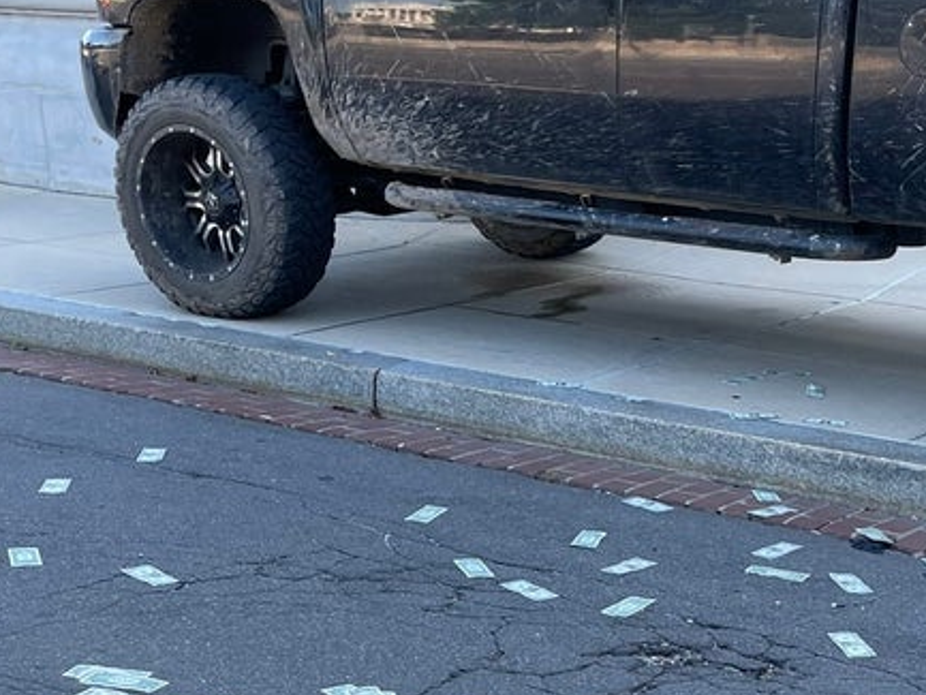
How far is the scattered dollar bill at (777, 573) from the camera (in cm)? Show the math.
Edge pixels: (745, 568), (809, 579)
Real size ≈ 16.8 cm
Size in pixels = sqrt((809 - 745)^2 + (579 - 568)^2) = 65 px
Focal length ≈ 1550 px
Depth = focal length * real size / size in pixels = 1550 * 16.8 / 65 = 400.6 cm
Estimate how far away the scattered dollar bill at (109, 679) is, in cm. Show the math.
Edge pixels: (65, 671), (166, 685)
Real size ≈ 21.5 cm
Size in pixels = sqrt((166 - 65)^2 + (685 - 671)^2) = 102 px
Depth = focal length * real size / size in pixels = 1550 * 21.5 / 102 = 326.7 cm
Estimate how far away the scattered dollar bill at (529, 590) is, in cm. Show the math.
Edge pixels: (505, 581), (552, 600)
Real size ≈ 12.7 cm
Size in pixels = sqrt((552 - 505)^2 + (600 - 581)^2) = 51 px
Depth = focal length * real size / size in pixels = 1550 * 12.7 / 51 = 386.0 cm
